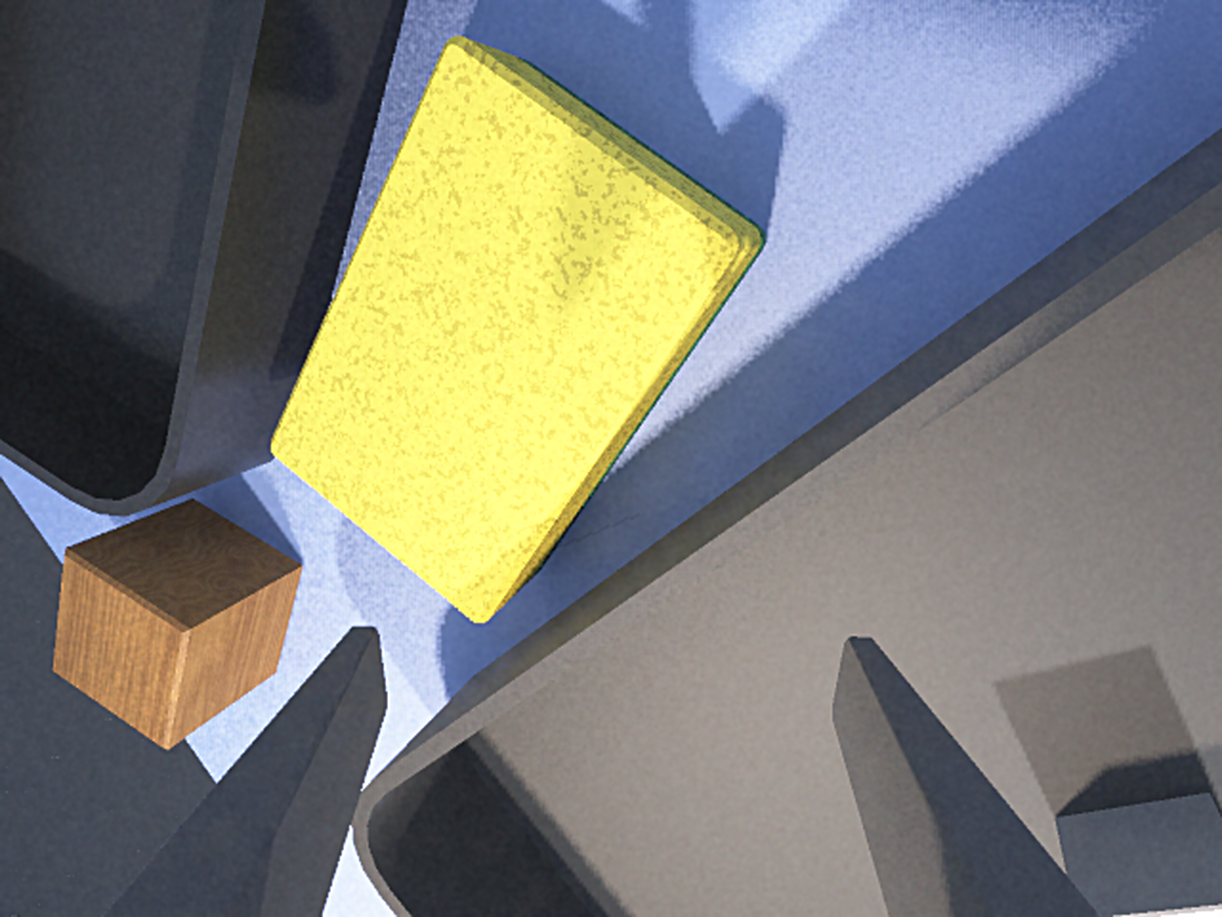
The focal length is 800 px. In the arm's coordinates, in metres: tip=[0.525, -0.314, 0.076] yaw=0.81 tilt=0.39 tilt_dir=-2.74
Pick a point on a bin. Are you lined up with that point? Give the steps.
Bin: pixel (932, 553)
Spot straight below the gripper: (680, 569)
Error right in the picture ≈ 0.047 m
Error up in the picture ≈ -0.008 m
Picture right, in the arm's axes = (cos(yaw), sin(yaw)) = (cos(0.81), sin(0.81)) = (0.689, 0.724)
Picture up, in the arm's axes = (-sin(yaw), cos(yaw)) = (-0.724, 0.689)
Move = error right × picture right + error up × picture up = 0.047 × (0.689, 0.724) + (-0.008) × (-0.724, 0.689) = (0.038, 0.029) m
Goal = tip + move = (0.525, -0.314) + (0.038, 0.029) = (0.563, -0.285) m
Distance to move = √(0.038² + 0.029²) = 0.048 m
Lined up (within 0.02 m)? 0.048 ≥ 0.02, so no
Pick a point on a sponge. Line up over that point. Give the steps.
Sponge: pixel (505, 325)
Spot straight below the gripper: (680, 569)
Error right in the picture ≈ -0.046 m
Error up in the picture ≈ 0.041 m
Picture right, in the arm's axes = (cos(yaw), sin(yaw)) = (cos(0.81), sin(0.81)) = (0.689, 0.724)
Picture up, in the arm's axes = (-sin(yaw), cos(yaw)) = (-0.724, 0.689)
Move = error right × picture right + error up × picture up = -0.046 × (0.689, 0.724) + 0.041 × (-0.724, 0.689) = (-0.061, -0.005) m
Goal = tip + move = (0.525, -0.314) + (-0.061, -0.005) = (0.464, -0.319) m
Distance to move = √((-0.061)² + (-0.005)²) = 0.061 m
Lined up before the move (within 0.02 m)? 0.061 ≥ 0.02, so no
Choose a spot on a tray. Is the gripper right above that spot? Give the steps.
Tray: pixel (136, 224)
Spot straight below the gripper: (680, 569)
Error right in the picture ≈ -0.186 m
Error up in the picture ≈ 0.058 m
Picture right, in the arm's axes = (cos(yaw), sin(yaw)) = (cos(0.81), sin(0.81)) = (0.689, 0.724)
Picture up, in the arm's axes = (-sin(yaw), cos(yaw)) = (-0.724, 0.689)
Move = error right × picture right + error up × picture up = -0.186 × (0.689, 0.724) + 0.058 × (-0.724, 0.689) = (-0.170, -0.095) m
Goal = tip + move = (0.525, -0.314) + (-0.170, -0.095) = (0.355, -0.409) m
Distance to move = √((-0.170)² + (-0.095)²) = 0.195 m
Lined up (within 0.02 m)? 0.195 ≥ 0.02, so no
